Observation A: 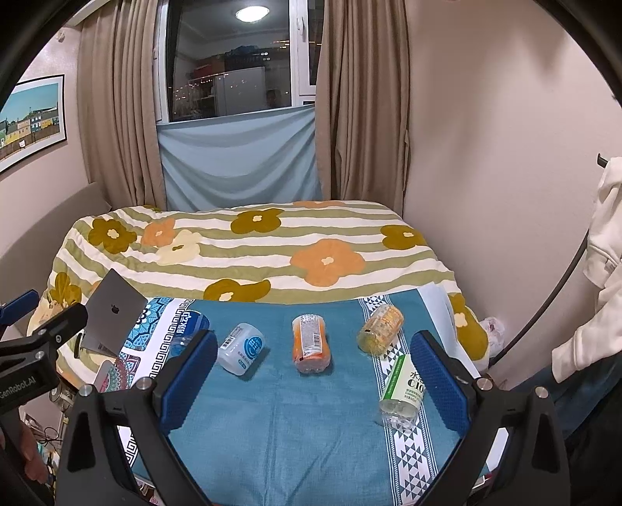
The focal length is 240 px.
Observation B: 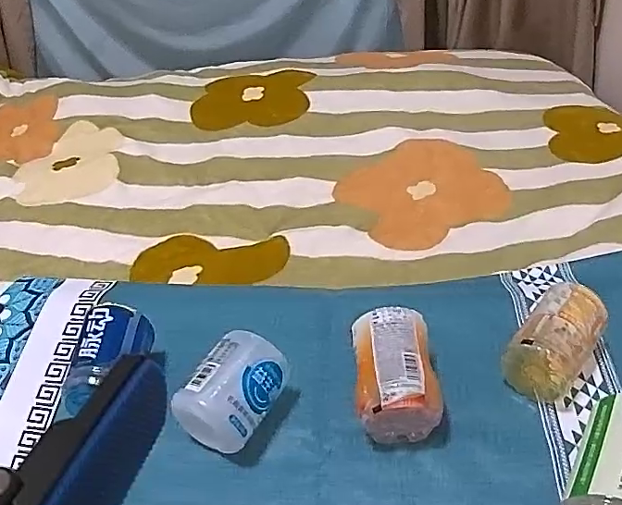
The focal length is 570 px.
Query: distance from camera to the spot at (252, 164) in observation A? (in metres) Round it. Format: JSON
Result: {"answer_m": 1.44}
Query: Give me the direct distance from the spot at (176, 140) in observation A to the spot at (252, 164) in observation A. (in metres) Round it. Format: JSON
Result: {"answer_m": 0.57}
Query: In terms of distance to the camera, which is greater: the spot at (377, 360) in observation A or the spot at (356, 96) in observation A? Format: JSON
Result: {"answer": "spot at (356, 96) in observation A"}
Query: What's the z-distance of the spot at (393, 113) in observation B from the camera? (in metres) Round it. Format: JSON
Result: {"answer_m": 1.08}
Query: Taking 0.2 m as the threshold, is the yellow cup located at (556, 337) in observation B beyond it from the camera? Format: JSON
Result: {"answer": true}
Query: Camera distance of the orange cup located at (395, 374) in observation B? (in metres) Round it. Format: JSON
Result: {"answer_m": 0.37}
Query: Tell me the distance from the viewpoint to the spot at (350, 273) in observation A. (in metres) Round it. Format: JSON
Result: {"answer_m": 0.85}
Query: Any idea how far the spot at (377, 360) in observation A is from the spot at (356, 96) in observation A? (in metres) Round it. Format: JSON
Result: {"answer_m": 1.34}
